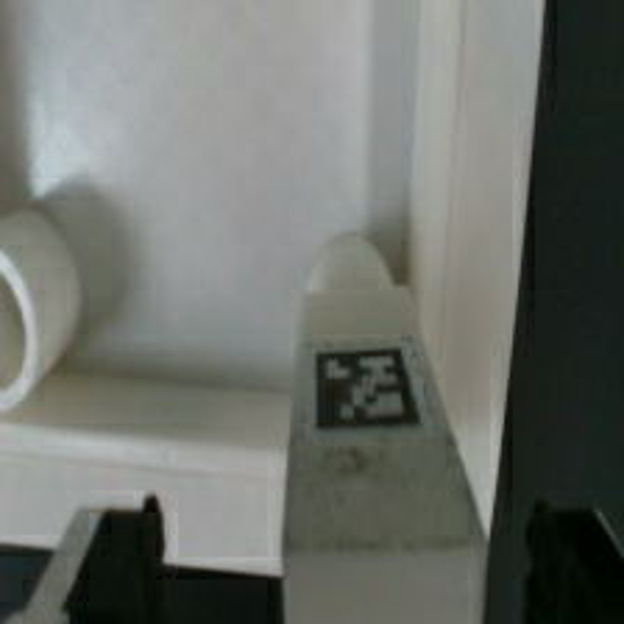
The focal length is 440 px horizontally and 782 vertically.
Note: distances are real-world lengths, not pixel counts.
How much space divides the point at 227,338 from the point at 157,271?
2.8 centimetres

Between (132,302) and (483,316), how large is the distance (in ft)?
0.391

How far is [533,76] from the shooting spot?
0.117 metres

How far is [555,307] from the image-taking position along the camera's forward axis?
0.513 ft

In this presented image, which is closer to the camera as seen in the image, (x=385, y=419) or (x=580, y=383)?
(x=385, y=419)

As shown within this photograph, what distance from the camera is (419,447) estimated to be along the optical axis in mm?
82

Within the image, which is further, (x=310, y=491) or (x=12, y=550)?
(x=12, y=550)

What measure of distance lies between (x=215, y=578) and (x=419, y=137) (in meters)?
0.126

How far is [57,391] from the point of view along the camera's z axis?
15.0cm

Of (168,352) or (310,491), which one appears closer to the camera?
(310,491)

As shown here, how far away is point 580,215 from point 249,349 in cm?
11.8

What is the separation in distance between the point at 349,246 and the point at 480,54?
0.051 meters

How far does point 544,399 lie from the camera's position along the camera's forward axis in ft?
0.535

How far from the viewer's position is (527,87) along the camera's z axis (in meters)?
0.118

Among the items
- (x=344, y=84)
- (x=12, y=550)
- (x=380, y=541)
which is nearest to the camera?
(x=380, y=541)

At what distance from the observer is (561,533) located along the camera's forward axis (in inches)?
3.03

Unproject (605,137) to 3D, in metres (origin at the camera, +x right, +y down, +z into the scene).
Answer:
(0.095, -0.031, 0.145)

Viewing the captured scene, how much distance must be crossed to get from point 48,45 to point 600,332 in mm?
197

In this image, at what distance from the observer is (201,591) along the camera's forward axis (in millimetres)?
183

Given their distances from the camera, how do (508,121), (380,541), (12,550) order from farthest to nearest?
(12,550)
(508,121)
(380,541)

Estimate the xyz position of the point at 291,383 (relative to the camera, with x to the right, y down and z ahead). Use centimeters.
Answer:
(-0.9, 1.6, 16.3)

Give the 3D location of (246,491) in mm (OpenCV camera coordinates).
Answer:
(-23, 34, 144)

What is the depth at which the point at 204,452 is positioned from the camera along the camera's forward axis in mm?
142
